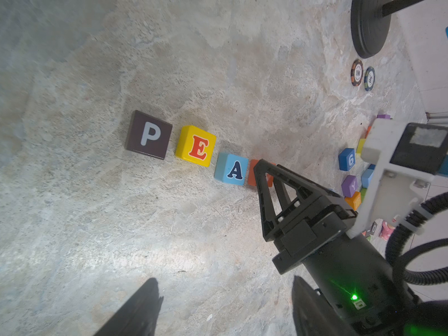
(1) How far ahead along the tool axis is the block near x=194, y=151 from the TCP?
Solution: 96 millimetres.
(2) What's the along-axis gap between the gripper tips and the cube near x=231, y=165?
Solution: 116 millimetres.
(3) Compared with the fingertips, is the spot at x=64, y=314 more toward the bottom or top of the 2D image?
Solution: Bottom.
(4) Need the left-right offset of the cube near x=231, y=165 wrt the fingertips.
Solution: Right by 5 millimetres.
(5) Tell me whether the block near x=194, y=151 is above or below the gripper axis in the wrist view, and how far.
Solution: Up by 31 millimetres.
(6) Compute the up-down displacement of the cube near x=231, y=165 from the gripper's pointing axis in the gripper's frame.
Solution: Up by 10 millimetres.
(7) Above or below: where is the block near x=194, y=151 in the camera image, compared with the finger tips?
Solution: Above.
